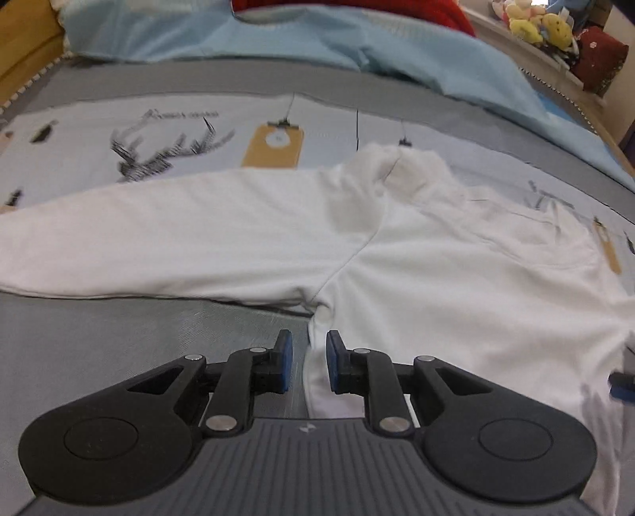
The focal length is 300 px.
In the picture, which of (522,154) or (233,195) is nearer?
(233,195)

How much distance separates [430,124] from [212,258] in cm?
37.2

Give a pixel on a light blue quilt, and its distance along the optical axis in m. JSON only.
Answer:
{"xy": [277, 35], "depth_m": 0.466}

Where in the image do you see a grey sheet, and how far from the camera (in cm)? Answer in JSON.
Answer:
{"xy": [99, 337], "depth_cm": 18.8}

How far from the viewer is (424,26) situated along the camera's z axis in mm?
420

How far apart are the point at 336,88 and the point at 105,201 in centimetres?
37.0

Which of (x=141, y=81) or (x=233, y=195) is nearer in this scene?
(x=233, y=195)

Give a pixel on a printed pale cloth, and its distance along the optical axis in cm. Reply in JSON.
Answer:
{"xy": [158, 139], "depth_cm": 30.7}

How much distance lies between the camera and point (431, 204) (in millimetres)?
299

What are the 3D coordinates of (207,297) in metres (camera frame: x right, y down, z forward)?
(-0.080, 0.023, 0.218)

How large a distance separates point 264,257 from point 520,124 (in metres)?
0.625

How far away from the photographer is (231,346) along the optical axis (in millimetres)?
201

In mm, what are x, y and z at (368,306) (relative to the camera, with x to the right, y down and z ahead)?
(46, 31, 229)

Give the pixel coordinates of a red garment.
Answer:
[436,12]

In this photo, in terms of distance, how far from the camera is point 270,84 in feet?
1.297

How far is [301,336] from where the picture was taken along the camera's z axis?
0.691 ft

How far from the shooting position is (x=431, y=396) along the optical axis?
0.074 meters

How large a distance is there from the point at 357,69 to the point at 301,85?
15.1cm

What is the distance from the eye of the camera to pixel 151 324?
0.659 ft

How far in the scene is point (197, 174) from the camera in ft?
0.921

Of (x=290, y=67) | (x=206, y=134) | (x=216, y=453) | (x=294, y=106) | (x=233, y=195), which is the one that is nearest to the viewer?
(x=216, y=453)
